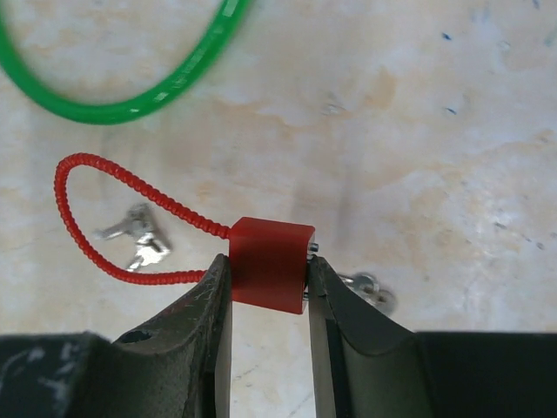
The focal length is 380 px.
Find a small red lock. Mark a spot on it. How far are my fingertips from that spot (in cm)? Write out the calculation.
Where the fingertips would meet: at (278, 263), depth ≈ 14.9 cm
Small red lock: at (268, 243), depth ≈ 14.2 cm
Ahead = object depth - fingertip depth = 14.2 - 14.9 = -0.7 cm
Right of the fingertips ≈ -0.3 cm
Down from the fingertips ≈ -0.9 cm
Straight-line distance = √(ahead² + right² + down²) = √((-0.7)² + (-0.3)² + (-0.9)²) = 1.2 cm
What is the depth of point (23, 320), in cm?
27.7
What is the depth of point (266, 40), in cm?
19.8
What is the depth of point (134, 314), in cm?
24.9
